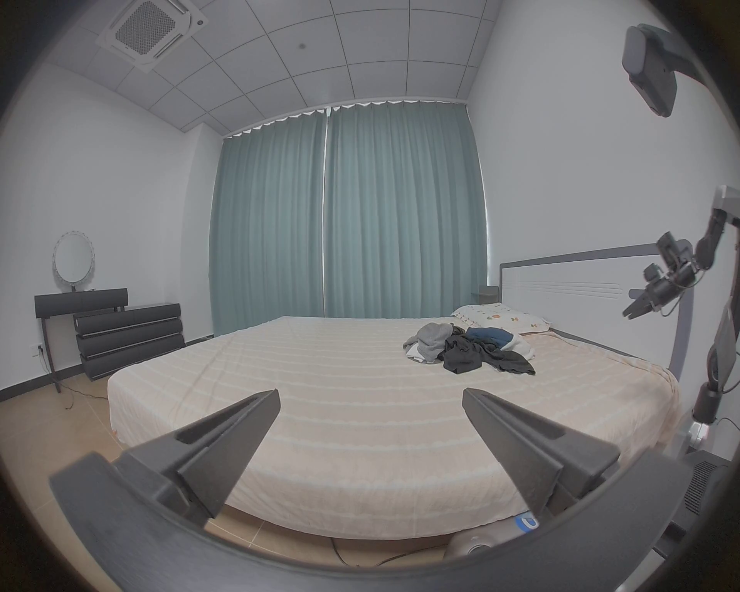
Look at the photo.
How far away from the viewer does the point at x=198, y=385 sit? [meters] Leave out the unit.
0.48

How far is the point at x=345, y=280 to the point at x=218, y=202? [meters] Leave out the unit.
2.08

Give an estimate of the distance between the point at x=368, y=156 and the point at x=433, y=208. [meters] Leave out the unit.
0.91

Depth of the point at x=218, y=202 from the viewer? [meters] Leave out the unit.
2.13

the point at x=271, y=347 or the point at x=345, y=280 nearer to camera
point at x=271, y=347

Am I right that the point at x=256, y=353 is closer to the camera than the point at x=368, y=156, or not?
yes

